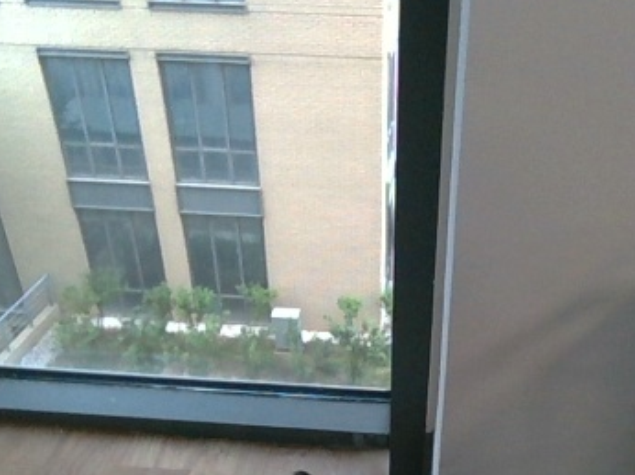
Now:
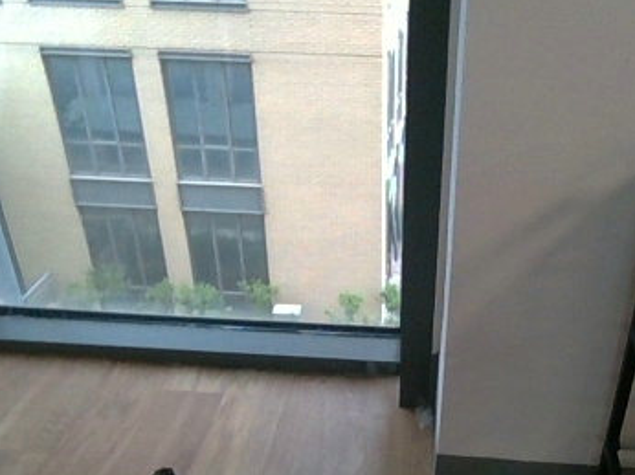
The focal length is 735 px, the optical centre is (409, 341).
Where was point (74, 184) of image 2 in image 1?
[71, 186]
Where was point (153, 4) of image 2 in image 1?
[150, 5]
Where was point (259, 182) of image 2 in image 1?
[258, 185]
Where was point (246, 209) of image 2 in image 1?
[245, 212]
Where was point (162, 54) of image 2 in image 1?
[160, 55]
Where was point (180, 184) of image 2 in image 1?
[178, 186]
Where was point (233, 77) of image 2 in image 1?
[232, 79]
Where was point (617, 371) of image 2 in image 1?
hidden
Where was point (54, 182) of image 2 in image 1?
[51, 184]
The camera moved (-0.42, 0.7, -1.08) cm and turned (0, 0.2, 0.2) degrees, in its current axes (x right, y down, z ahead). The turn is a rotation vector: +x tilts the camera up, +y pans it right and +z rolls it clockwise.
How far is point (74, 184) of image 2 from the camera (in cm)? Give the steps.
Match in image 1: (71, 186)
Lens distortion: small
Corrected for the turn = (71, 186) rotated by (0, -0.2, -0.2) degrees = (67, 187)
Shift in x = 67 - 74 = -7 px, too small to triangulate
Estimated depth ≈ 121.7 cm
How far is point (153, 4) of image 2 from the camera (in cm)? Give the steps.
Match in image 1: (150, 5)
Lens distortion: small
Corrected for the turn = (150, 5) rotated by (0, -0.2, -0.2) degrees = (146, 5)
Shift in x = 146 - 153 = -7 px, too small to triangulate
Estimated depth ≈ 102.3 cm
